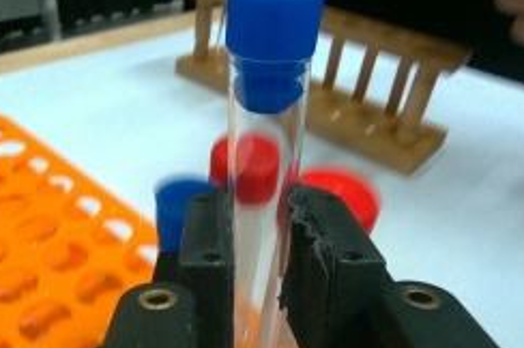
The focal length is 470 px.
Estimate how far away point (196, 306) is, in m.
0.079
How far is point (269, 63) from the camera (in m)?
0.073
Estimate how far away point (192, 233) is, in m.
0.084
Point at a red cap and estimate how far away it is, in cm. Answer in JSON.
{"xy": [338, 181], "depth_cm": 9.4}
